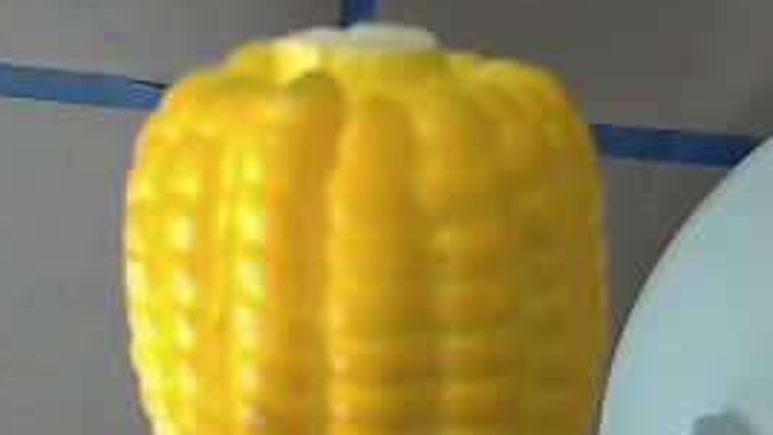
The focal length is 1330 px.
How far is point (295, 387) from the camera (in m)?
0.128
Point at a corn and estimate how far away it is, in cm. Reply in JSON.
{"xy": [367, 292], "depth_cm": 12.5}
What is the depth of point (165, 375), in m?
0.139
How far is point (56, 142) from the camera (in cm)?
39.6
